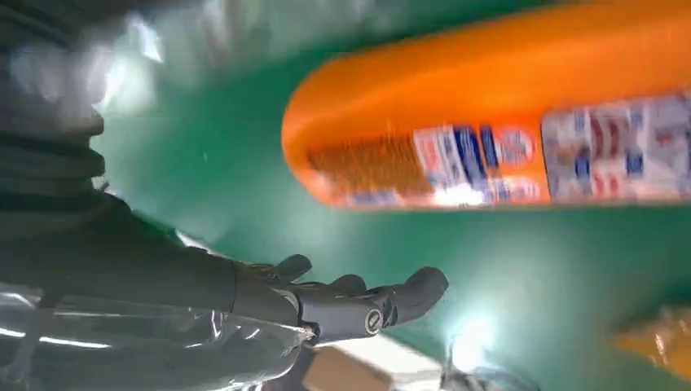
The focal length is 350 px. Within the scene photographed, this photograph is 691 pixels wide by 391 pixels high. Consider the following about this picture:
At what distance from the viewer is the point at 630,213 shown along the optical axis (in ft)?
0.712

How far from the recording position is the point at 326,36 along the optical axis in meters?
0.217

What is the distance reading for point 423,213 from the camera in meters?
0.309

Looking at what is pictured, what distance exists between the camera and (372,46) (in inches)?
8.22

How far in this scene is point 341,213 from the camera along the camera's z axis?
0.373 metres

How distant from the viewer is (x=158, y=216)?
2.339ft

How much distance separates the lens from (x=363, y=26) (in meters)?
0.202

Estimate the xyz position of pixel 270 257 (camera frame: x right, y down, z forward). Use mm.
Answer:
(-127, 101, 592)

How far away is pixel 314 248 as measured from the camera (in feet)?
1.571

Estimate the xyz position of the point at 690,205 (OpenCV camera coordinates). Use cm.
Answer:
(19.3, 0.4, 19.6)

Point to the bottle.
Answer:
(489, 107)
